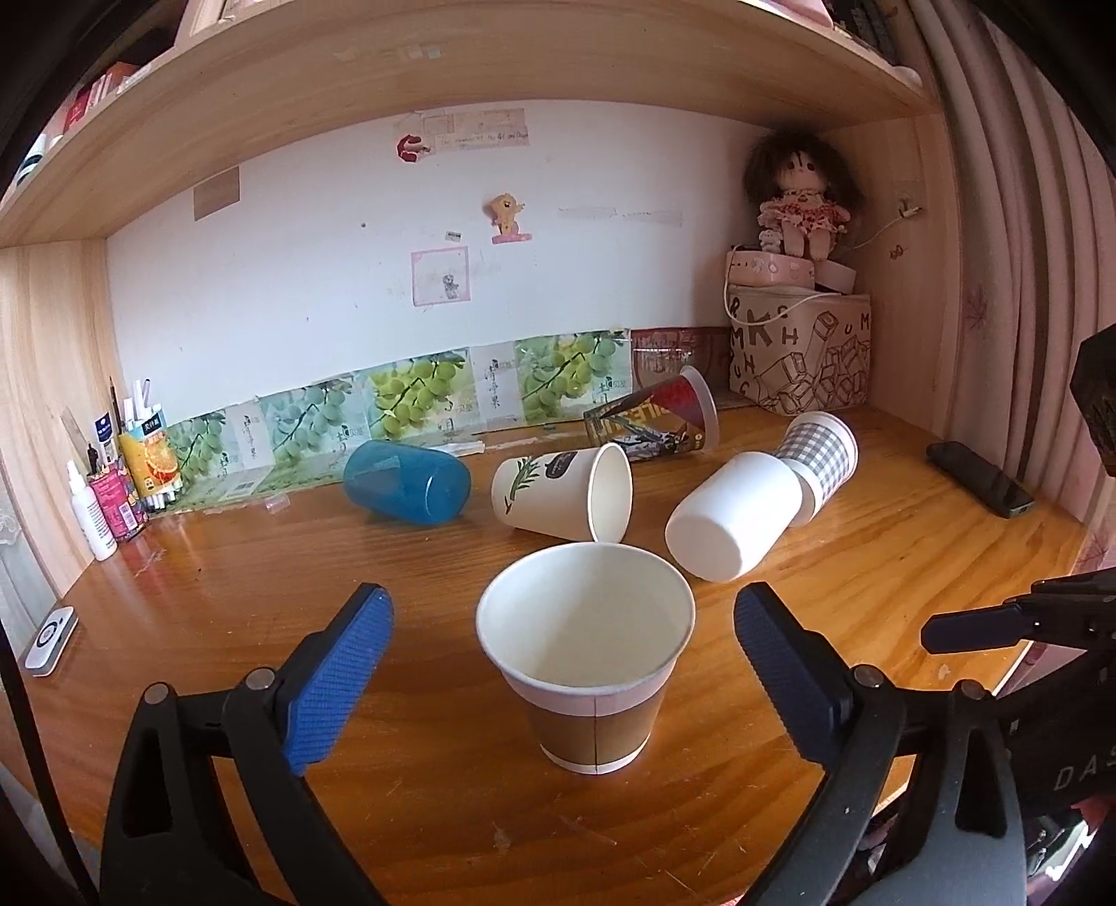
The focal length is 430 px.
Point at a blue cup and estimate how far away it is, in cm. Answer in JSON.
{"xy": [409, 483], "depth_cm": 31.8}
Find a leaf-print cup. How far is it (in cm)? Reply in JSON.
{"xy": [562, 493], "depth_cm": 26.9}
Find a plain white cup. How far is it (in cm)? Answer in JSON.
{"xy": [733, 514], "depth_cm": 22.8}
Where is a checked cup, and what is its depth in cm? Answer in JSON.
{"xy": [820, 454], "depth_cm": 27.5}
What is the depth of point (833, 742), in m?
0.054
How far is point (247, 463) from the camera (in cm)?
50.4
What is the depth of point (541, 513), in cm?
28.3
